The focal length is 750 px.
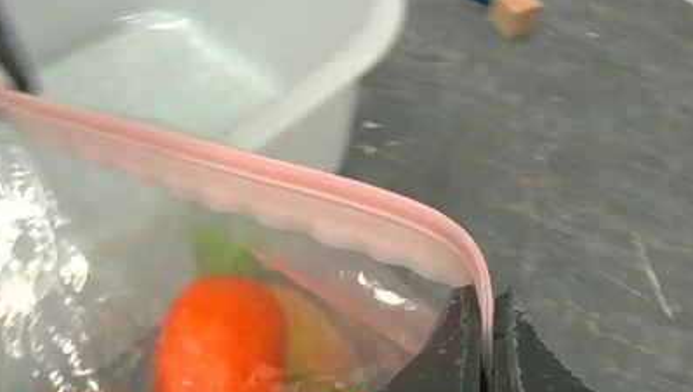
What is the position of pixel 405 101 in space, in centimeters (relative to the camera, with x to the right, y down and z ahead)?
(4.7, -7.3, 58.2)

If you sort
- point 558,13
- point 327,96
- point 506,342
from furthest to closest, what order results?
1. point 558,13
2. point 327,96
3. point 506,342

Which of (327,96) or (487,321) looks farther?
(327,96)

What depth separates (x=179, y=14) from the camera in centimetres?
60.4

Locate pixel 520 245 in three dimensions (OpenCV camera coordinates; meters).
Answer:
(0.119, 0.034, 0.505)

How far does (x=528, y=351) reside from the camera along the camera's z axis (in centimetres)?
10.4

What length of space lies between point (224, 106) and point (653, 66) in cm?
36.1

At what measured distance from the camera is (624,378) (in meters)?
0.446

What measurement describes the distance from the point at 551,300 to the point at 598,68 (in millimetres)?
244

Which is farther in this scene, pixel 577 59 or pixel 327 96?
pixel 577 59

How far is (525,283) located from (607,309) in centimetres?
5.7

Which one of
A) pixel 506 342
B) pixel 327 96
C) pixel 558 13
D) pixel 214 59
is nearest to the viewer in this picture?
pixel 506 342

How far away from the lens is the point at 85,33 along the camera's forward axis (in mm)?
592

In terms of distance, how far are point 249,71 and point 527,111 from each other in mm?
213

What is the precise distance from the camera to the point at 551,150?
560 mm

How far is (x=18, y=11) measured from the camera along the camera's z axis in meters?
0.550

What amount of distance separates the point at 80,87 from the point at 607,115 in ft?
1.285

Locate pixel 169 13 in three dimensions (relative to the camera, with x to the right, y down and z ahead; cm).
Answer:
(-12.9, -13.7, 60.5)

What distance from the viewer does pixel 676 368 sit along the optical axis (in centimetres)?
45.1

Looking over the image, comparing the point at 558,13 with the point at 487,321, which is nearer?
the point at 487,321

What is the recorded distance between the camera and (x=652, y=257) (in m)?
0.503

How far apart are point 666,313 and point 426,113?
0.232 m

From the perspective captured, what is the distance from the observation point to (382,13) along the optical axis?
0.418 metres
